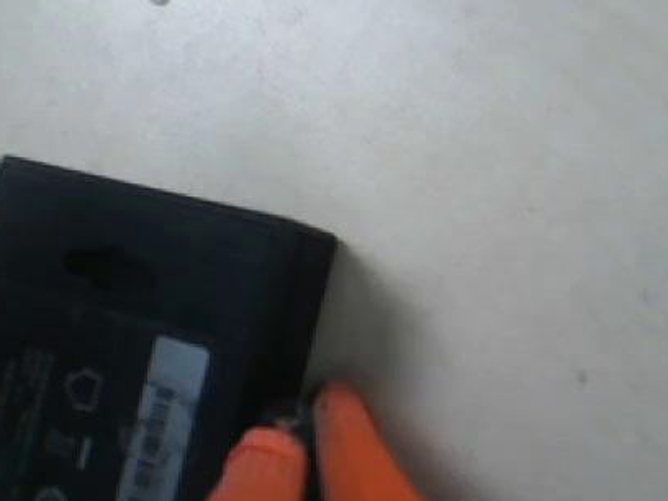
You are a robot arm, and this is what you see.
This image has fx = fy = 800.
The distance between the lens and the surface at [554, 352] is 0.116 metres.
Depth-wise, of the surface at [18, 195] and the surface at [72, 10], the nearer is the surface at [18, 195].
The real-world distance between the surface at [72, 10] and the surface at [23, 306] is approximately 0.080 metres.
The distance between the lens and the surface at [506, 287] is 0.120 metres.
